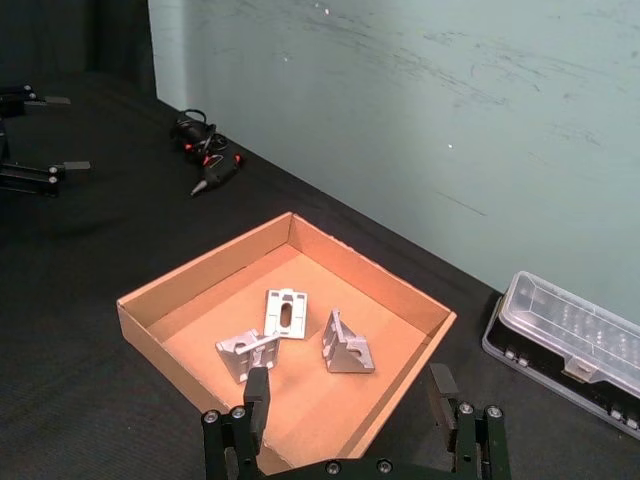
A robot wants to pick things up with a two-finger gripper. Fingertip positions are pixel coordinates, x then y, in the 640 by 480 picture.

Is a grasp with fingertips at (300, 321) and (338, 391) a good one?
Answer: No

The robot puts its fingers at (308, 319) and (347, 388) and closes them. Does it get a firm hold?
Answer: Yes

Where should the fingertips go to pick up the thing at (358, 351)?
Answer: [[327, 385], [350, 316]]

